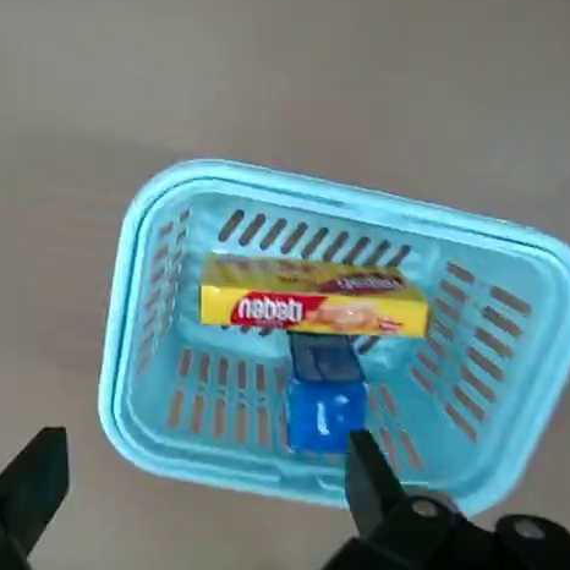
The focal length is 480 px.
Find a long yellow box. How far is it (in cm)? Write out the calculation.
Position in the image: (296, 295)
Edges: (201, 288), (427, 305)
Apparent span = √((427 - 201)² + (305 - 288)²) = 227 px
Physical span ≈ 19.5 cm
Distance = focal length × physical span / apparent span = 480 × 19.5 / 227 = 41.2 cm
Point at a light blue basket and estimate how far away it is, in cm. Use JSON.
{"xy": [465, 398], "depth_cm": 41.1}
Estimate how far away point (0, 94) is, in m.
0.45
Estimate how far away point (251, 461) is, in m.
0.37
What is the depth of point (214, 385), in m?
0.45
